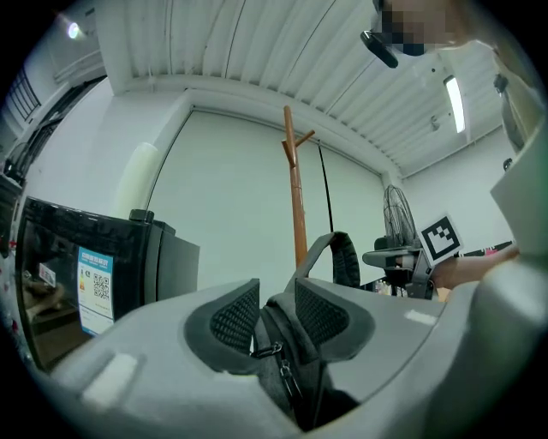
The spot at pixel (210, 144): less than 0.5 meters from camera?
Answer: No
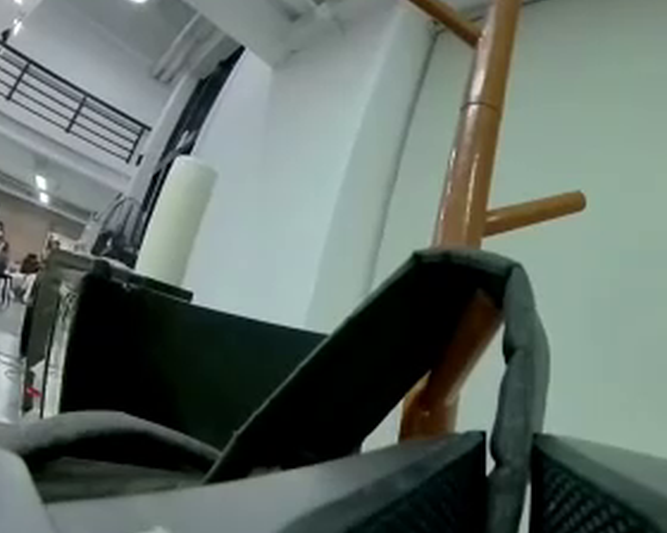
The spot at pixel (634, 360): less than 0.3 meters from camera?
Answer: No
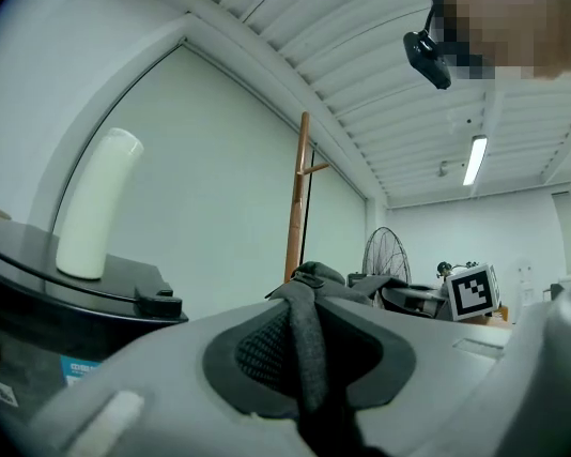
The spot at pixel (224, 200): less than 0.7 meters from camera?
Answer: No
